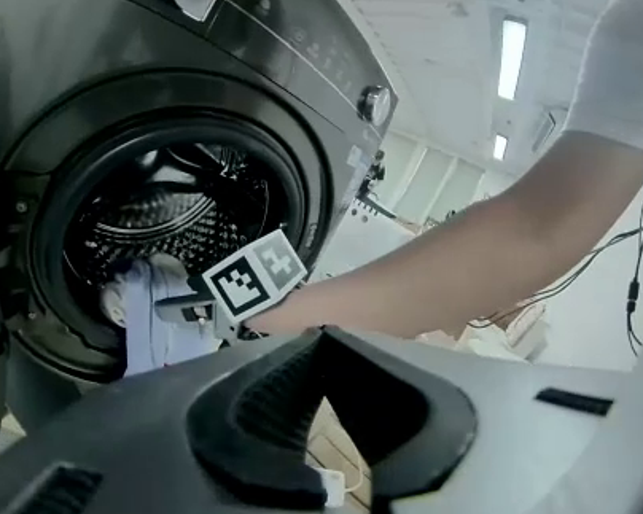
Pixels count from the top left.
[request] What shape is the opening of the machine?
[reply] The opening is round.
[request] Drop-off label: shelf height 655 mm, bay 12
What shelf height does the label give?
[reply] 655 mm
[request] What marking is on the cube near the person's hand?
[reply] It has blocky, square-patterned markers on its faces, one of them in black and white.
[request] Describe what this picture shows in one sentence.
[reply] A person's arm reaches toward an open front-loading washing machine, with a hand-held gripper at the end holding pale fabric at the drum's opening.
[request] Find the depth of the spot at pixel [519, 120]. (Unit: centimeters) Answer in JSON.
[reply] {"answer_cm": 244.8}
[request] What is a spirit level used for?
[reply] It is used to check whether a surface is perfectly horizontal or vertical.
